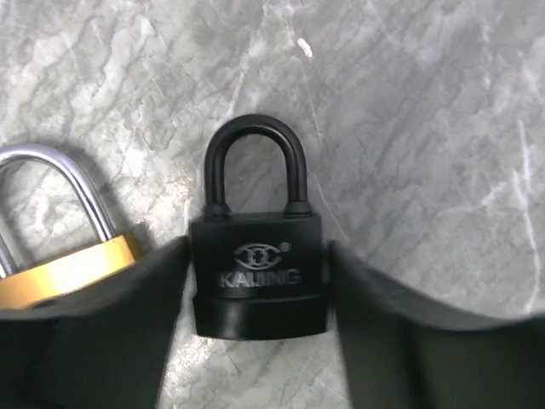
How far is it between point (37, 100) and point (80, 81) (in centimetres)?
2.1

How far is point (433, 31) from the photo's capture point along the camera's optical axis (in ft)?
0.454

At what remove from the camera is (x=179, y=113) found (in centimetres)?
14.3

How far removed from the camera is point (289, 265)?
0.420 ft

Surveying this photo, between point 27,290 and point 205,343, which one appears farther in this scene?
point 205,343

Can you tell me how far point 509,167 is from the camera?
14.8cm

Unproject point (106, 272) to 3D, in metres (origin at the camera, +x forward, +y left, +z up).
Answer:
(0.140, 0.070, -0.028)

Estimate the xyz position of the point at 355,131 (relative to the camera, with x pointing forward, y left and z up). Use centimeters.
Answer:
(14.5, -3.7, 3.3)

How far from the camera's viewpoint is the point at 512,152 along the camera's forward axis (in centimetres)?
14.7

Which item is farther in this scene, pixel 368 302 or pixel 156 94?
pixel 156 94

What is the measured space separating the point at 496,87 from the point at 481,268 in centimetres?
8.2

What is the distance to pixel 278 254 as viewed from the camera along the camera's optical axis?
12.7 centimetres

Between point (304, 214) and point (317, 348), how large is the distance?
0.242 ft

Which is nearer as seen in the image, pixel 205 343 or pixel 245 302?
pixel 245 302

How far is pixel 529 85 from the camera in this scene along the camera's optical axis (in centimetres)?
14.2

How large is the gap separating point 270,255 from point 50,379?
7.9 centimetres

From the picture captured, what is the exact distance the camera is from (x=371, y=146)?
5.76 inches

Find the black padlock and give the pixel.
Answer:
(259, 247)
